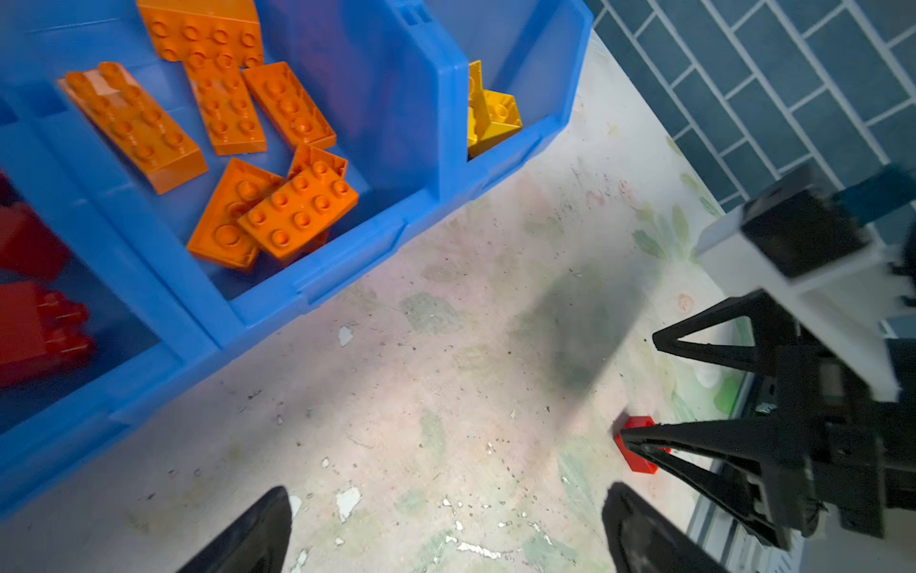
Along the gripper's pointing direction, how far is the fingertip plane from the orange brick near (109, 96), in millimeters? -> Approximately 147 mm.
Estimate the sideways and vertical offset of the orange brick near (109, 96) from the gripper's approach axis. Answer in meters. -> Go 0.19 m to the left and 0.11 m up.
